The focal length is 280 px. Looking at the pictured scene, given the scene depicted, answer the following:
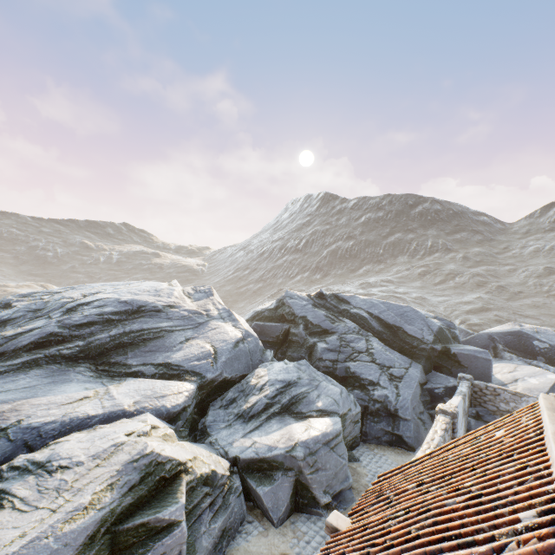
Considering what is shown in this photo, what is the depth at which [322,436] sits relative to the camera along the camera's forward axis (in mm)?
10492

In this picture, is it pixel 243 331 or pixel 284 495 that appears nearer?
pixel 284 495

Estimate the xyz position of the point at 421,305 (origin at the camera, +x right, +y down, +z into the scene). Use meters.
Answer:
(23.73, 4.66, 45.88)

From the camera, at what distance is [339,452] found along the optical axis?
1059 cm

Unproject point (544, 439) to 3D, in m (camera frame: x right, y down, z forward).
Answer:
(3.94, 2.39, 4.10)

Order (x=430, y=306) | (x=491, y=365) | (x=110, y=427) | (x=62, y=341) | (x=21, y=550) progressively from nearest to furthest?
(x=21, y=550), (x=110, y=427), (x=62, y=341), (x=491, y=365), (x=430, y=306)

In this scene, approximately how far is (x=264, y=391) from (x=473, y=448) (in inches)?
366

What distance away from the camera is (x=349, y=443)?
13250mm

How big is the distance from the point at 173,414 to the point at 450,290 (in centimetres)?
5975

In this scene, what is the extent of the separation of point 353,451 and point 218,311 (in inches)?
426

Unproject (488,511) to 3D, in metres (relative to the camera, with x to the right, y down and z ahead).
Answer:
(2.52, 2.79, 3.31)

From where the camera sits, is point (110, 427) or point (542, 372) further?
point (542, 372)

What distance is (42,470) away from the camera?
6.79 metres

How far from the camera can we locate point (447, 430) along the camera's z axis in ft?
33.2

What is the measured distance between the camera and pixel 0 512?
593 cm

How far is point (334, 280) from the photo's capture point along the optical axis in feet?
261

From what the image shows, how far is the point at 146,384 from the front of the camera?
11422 millimetres

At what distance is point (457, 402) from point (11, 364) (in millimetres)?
19543

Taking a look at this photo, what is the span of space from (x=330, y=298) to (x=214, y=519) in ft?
54.1

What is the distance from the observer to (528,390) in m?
16.2

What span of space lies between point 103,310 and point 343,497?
564 inches

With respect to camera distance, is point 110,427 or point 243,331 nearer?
point 110,427

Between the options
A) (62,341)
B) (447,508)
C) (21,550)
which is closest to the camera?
(447,508)
